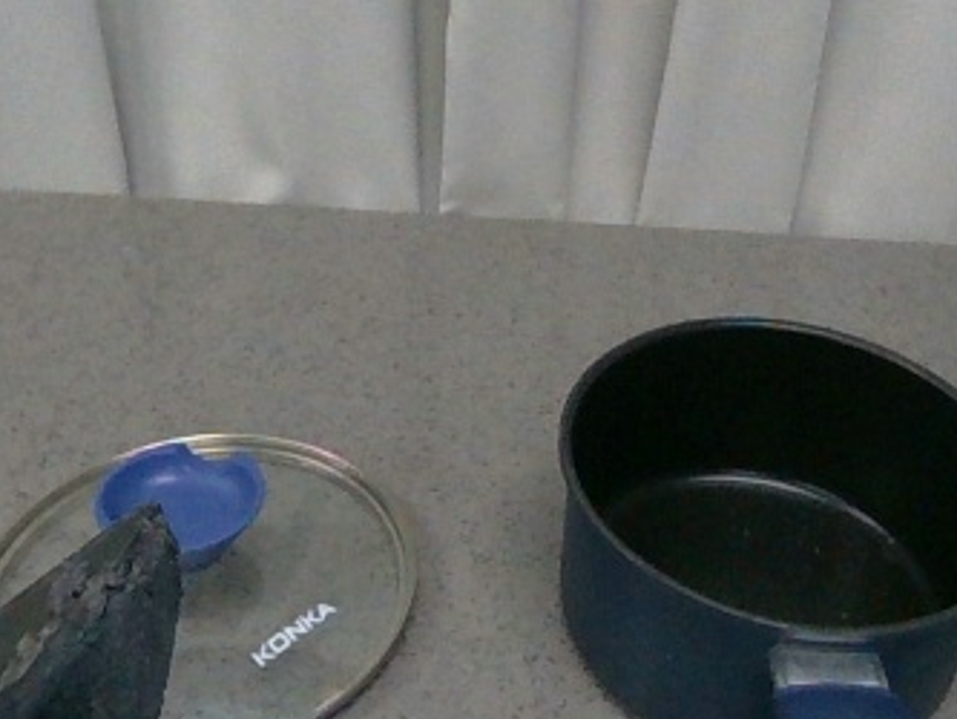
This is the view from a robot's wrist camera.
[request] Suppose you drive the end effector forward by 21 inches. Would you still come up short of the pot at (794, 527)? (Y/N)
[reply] N.
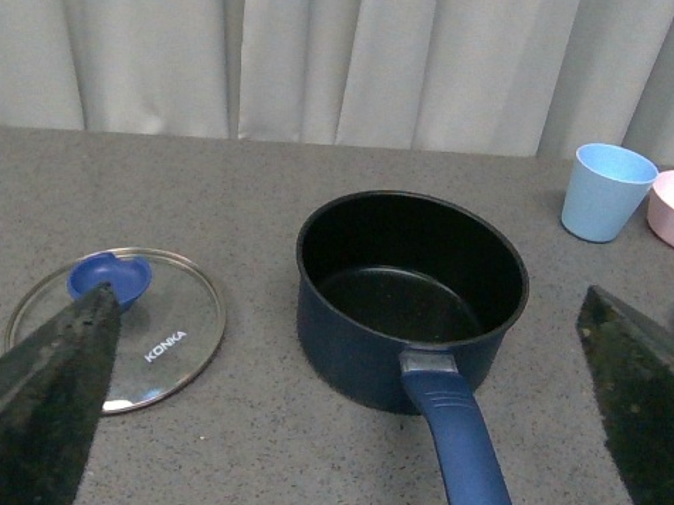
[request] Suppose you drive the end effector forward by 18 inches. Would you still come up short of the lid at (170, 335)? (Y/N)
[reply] N.
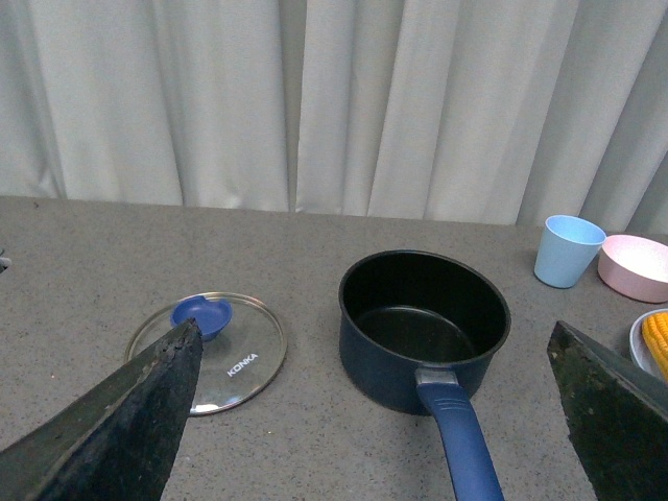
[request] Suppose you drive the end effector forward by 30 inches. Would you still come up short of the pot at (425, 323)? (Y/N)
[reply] N.
